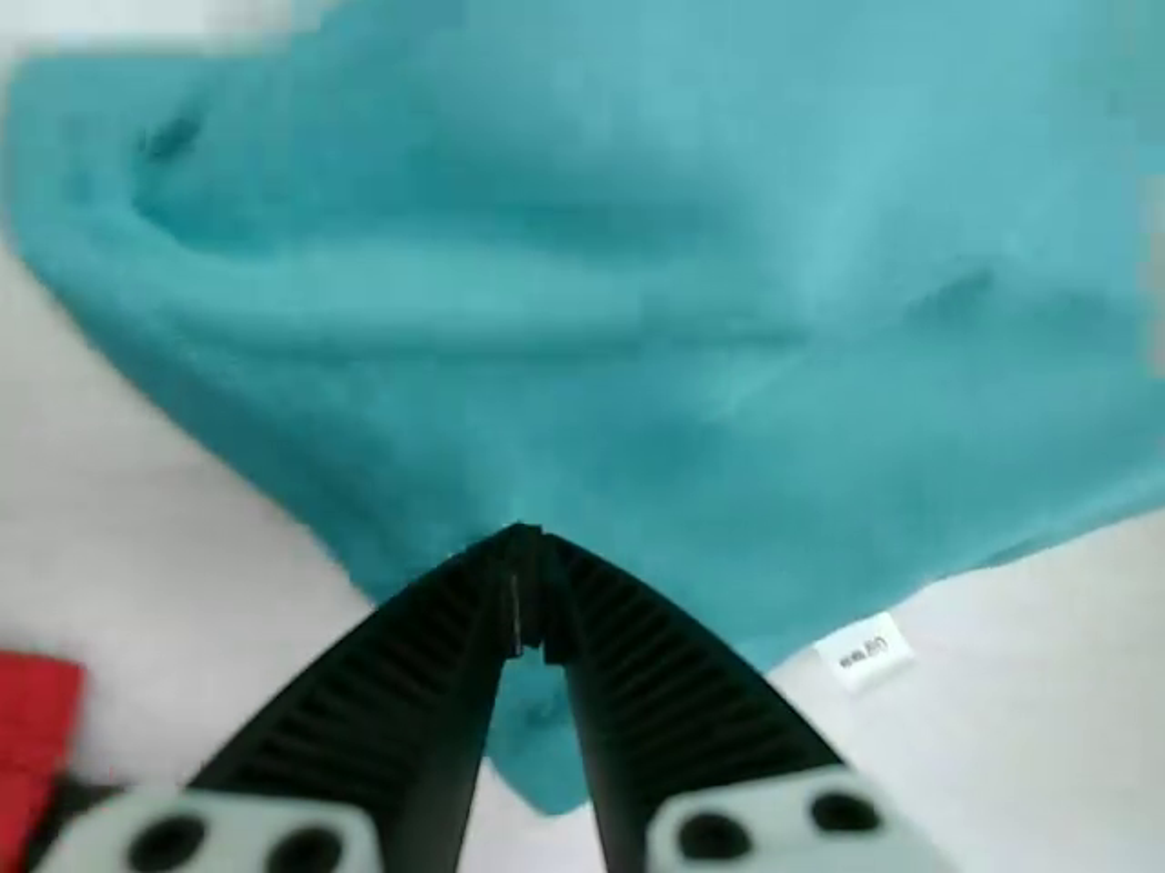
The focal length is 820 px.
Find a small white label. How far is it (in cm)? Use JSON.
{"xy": [865, 650], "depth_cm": 16.7}
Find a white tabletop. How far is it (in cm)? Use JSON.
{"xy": [144, 530], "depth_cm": 15.2}
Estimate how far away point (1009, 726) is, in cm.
17.7
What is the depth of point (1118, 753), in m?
0.181
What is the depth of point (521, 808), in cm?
18.4
